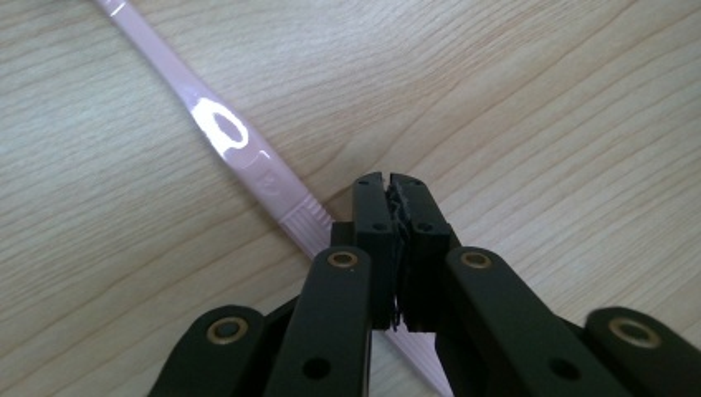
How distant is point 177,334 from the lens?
0.333 ft

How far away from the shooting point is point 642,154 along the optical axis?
137mm

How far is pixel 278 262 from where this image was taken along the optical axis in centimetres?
10.6

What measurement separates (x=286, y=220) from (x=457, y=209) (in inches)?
2.20

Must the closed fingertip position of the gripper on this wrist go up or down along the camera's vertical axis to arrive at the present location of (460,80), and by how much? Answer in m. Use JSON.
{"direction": "up", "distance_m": 0.040}

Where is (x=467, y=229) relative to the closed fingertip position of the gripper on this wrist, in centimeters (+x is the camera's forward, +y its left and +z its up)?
(1.0, -2.9, -0.8)

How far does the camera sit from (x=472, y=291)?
0.063 meters

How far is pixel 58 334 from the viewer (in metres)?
0.094

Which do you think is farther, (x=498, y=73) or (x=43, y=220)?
(x=498, y=73)

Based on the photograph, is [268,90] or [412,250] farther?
[268,90]

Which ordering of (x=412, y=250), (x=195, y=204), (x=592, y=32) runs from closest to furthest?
(x=412, y=250), (x=195, y=204), (x=592, y=32)

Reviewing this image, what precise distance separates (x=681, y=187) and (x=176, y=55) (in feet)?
0.621

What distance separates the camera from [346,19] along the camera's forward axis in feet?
0.340

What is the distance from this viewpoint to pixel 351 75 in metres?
0.106

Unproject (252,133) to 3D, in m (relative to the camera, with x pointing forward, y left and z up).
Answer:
(0.100, 0.028, 0.018)

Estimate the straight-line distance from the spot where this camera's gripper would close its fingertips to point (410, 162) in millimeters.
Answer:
16

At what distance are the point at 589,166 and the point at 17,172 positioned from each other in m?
0.176

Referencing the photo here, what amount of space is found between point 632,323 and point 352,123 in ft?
0.261

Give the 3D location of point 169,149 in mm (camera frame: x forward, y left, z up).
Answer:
(96, 49, 13)

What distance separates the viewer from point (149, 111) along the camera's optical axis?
0.307 feet

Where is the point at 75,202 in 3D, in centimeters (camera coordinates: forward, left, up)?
(9.2, 7.1, -0.1)

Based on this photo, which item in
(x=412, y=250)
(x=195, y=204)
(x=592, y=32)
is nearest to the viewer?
(x=412, y=250)

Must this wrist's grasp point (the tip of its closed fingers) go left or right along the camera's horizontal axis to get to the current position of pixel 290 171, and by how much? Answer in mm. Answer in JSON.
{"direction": "left", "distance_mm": 27}

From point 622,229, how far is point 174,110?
162 millimetres

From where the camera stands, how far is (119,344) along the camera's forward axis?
3.86 inches

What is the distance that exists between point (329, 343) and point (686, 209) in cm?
17.0
